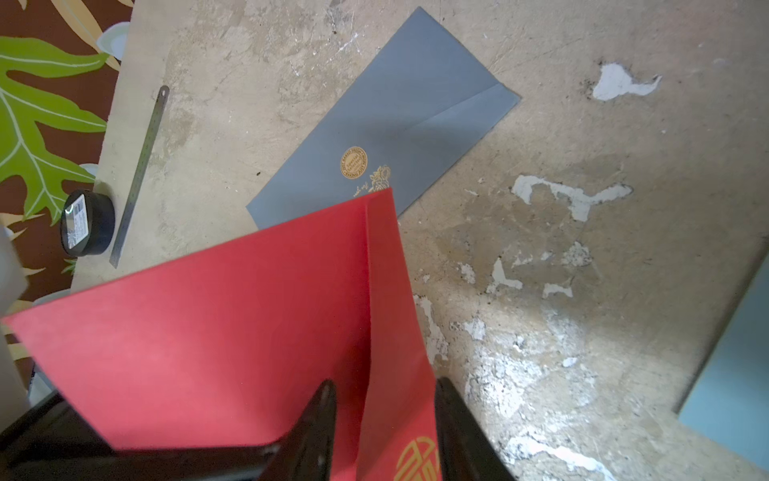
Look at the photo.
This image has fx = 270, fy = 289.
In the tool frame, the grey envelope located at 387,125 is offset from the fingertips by 0 cm right, 7 cm up and 16 cm forward.
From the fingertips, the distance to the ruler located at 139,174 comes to 41 cm.
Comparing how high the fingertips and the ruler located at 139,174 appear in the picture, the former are lower.
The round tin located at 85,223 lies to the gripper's left.
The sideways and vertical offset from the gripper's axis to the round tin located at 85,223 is 37 cm left and 5 cm down.
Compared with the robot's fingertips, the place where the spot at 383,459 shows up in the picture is lower.
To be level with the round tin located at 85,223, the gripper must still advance 24 cm.
